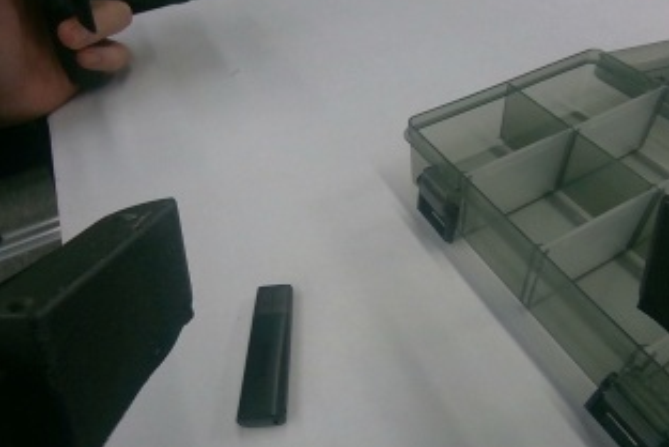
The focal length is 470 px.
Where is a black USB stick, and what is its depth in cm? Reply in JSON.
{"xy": [261, 405], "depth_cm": 17.3}
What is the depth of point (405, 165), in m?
0.270
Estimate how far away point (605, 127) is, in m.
0.233
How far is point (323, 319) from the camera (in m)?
0.206
